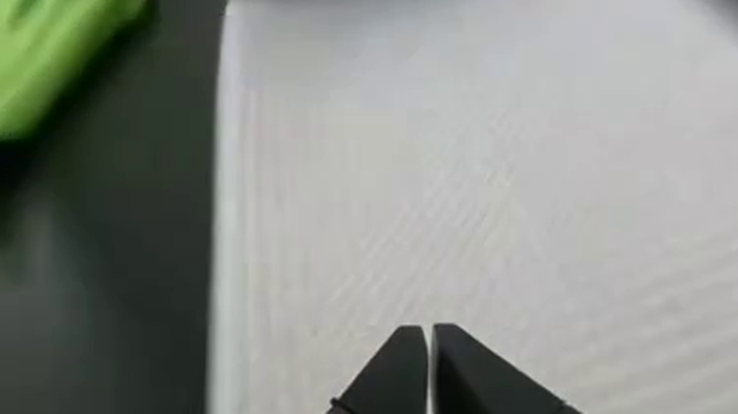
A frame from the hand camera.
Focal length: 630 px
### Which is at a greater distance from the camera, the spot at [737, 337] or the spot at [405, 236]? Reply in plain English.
For the spot at [737, 337] versus the spot at [405, 236], the deeper object is the spot at [405, 236].

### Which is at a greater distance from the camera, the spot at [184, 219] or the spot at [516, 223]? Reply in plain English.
For the spot at [184, 219] versus the spot at [516, 223], the deeper object is the spot at [184, 219].

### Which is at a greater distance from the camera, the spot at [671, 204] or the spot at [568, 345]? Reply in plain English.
For the spot at [671, 204] versus the spot at [568, 345], the deeper object is the spot at [671, 204].

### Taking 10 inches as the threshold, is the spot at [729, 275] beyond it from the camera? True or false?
false

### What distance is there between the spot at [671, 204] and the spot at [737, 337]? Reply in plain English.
Straight-line distance, the spot at [671, 204] to the spot at [737, 337]: 1.9 inches.

